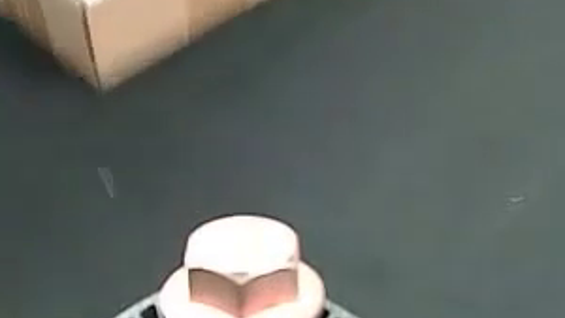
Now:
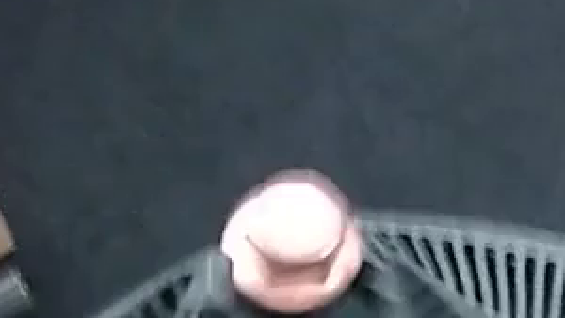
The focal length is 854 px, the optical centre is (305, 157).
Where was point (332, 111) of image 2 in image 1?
out of view
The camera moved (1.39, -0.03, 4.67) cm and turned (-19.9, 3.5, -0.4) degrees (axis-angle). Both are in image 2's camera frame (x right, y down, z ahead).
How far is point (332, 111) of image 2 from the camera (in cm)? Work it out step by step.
Same point in image 1: out of view, so can't triangulate
Estimated depth ≈ 28.2 cm
